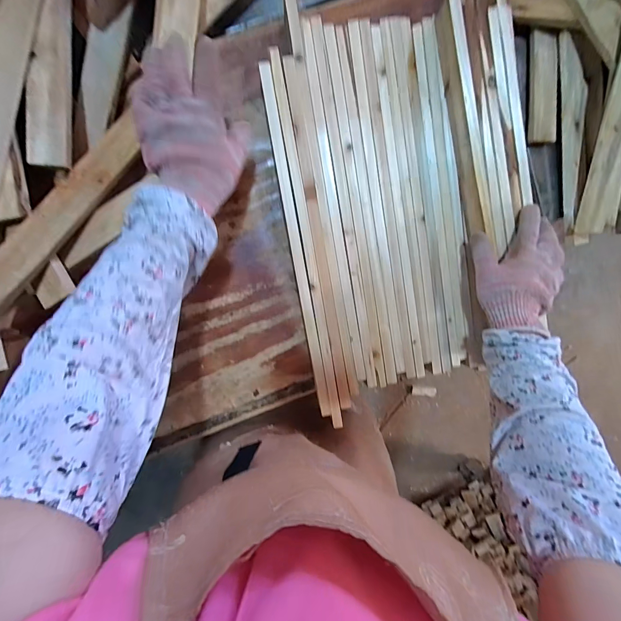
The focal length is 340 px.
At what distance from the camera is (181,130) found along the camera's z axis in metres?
0.332

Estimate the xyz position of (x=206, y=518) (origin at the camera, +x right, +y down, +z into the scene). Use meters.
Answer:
(-0.071, 0.143, 0.232)

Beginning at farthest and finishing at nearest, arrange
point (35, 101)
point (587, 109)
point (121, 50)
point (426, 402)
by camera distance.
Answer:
point (426, 402), point (587, 109), point (121, 50), point (35, 101)

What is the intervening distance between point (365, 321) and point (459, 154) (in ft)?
0.868

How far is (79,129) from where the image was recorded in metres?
0.415

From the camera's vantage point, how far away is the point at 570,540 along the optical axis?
272 mm

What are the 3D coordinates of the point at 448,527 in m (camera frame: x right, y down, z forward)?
(0.443, 0.696, 1.088)

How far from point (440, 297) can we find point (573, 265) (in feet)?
3.656

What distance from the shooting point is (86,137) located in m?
0.429

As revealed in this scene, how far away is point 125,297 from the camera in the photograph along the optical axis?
0.292m

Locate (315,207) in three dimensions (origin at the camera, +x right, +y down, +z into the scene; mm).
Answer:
(7, -142, 466)

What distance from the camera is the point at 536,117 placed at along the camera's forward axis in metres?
0.521

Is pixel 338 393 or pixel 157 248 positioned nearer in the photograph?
pixel 157 248

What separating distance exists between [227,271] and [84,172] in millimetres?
204

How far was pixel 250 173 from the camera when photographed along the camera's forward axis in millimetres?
488

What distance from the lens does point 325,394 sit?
0.502 m

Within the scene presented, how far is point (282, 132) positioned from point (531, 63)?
1.311ft

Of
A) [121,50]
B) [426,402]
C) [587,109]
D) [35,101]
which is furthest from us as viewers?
[426,402]

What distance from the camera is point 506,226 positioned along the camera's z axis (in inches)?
18.35

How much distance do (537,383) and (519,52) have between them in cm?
49.5

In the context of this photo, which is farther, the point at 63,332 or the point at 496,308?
the point at 496,308

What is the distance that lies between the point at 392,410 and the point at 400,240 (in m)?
0.948

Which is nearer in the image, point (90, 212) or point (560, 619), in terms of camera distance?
point (560, 619)
